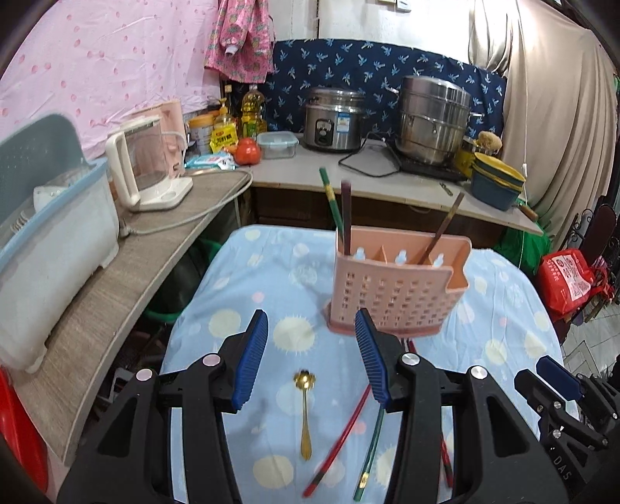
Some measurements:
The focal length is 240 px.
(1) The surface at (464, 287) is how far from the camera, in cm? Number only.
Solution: 27.3
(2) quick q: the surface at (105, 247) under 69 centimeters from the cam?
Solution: Yep
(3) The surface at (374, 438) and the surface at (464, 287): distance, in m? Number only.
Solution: 0.228
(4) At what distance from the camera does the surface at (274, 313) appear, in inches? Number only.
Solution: 14.1
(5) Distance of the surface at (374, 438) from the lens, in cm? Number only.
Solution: 21.4
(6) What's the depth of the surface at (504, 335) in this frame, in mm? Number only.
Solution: 302
